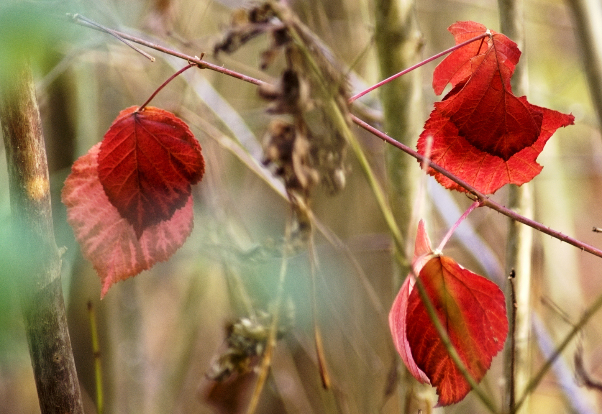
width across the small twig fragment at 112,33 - 2mm
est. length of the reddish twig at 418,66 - 56mm
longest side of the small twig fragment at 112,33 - 36mm
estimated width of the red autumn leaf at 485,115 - 58mm
